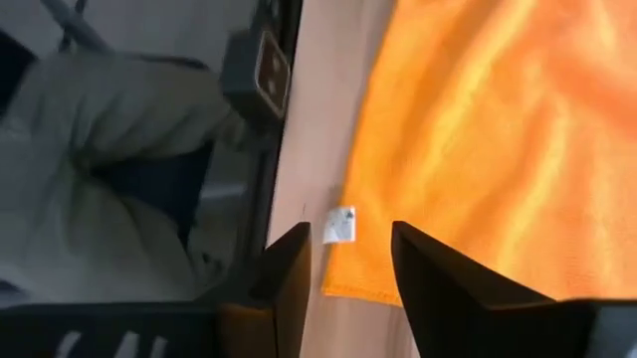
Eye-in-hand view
[INFO] farther target (the spot at column 187, row 17, the spot at column 603, row 255): spot at column 187, row 17
[INFO] the white tag at column 341, row 226 depth value (centimetres): 20.2
[INFO] the spot at column 427, row 310 camera range (centimetres): 7.8
[INFO] the spot at column 154, row 28 camera depth (centimetres): 122.7
[INFO] depth to the spot at column 521, row 267 (centimetres): 17.7
[INFO] the spot at column 266, row 40 z-depth (centimetres): 19.0
